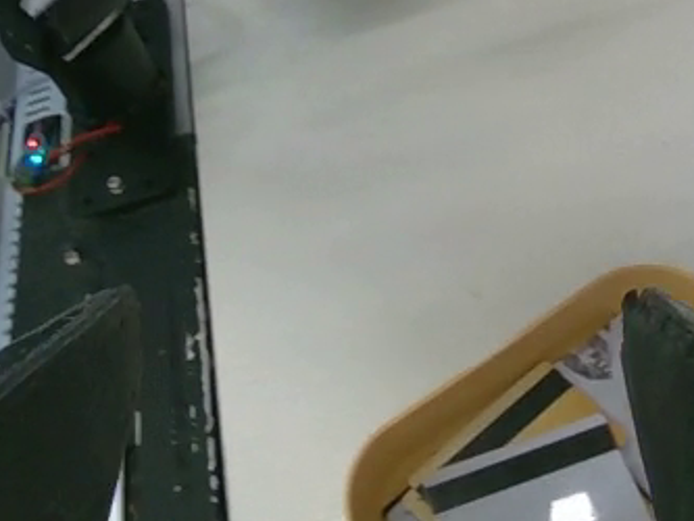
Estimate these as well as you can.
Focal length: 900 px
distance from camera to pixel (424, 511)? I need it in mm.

402 millimeters

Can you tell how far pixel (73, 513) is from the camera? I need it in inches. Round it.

5 inches

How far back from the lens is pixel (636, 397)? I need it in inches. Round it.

6 inches

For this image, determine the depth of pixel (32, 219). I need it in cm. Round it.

58 centimeters

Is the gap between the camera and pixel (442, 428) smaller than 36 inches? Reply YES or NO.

YES

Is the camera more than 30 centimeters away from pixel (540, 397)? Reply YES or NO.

YES

